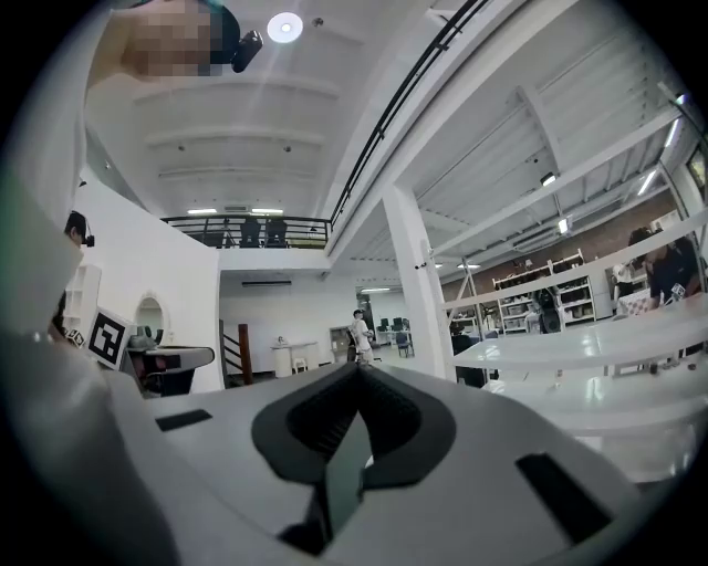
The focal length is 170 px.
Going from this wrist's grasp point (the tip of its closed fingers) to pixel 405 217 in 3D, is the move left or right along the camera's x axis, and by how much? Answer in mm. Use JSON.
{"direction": "right", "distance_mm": 430}

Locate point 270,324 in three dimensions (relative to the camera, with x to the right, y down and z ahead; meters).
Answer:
(-2.275, 1.123, 3.995)

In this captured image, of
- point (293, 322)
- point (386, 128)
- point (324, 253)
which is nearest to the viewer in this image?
point (386, 128)

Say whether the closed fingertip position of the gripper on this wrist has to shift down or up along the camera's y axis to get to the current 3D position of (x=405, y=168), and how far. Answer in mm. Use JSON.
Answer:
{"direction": "up", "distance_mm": 1065}

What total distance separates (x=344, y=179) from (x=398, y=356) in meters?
5.815

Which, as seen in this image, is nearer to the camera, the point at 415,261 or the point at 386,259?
the point at 415,261

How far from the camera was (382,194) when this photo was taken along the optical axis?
5.436ft

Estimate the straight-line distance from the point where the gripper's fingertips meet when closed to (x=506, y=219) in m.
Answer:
1.134

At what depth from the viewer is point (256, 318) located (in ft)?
12.707

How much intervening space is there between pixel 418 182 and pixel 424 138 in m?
0.790

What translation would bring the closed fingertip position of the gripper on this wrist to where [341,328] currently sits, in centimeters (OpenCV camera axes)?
(-47.3, 133.0, 463.6)

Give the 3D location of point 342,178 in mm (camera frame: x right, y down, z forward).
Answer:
(-419, -2805, 4114)

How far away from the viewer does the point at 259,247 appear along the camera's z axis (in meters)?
3.644

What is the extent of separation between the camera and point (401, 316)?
6.388 meters

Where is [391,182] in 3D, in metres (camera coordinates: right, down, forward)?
(0.331, -0.983, 1.506)

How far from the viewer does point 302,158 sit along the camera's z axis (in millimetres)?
4530

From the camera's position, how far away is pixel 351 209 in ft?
7.359

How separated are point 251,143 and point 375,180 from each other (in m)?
4.720

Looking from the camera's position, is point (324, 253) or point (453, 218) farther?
point (324, 253)

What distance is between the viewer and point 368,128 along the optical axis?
2.790 meters

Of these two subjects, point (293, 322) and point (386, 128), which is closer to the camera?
point (386, 128)

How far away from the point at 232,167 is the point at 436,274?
658.0cm

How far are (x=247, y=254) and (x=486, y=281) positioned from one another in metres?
6.852

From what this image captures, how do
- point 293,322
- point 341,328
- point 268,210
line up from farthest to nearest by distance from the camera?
point 268,210
point 341,328
point 293,322

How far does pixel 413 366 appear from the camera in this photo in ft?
13.172

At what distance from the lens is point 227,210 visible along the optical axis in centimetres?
521.9

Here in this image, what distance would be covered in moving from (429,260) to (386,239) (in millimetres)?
2074
